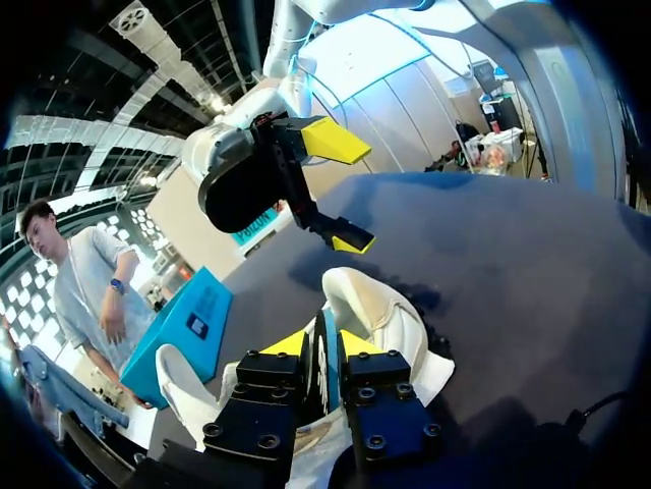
The spot at (299, 371) and the spot at (430, 118): which of them is farther from the lens?
spot at (430, 118)
Where along the depth axis is the spot at (435, 271), counting from the camera? Give it in meters. Just the number.
0.230
Check whether the distance from the camera to the spot at (349, 93) exceeds 0.8 meters. True or false?
True
Which has the lower depth value, the spot at (232, 96) or the spot at (445, 279)?
spot at (445, 279)
From this vantage point, how far off is the spot at (394, 358)? Give it in meters. Just the number.
0.077
Could you work out the distance between the spot at (394, 358) and the spot at (435, 271)? Give it in meters. Just the number.
0.185
Taking depth into account, what's the distance between the spot at (430, 118) and the spot at (349, 93)? Give it in meters. Just the number.
1.163
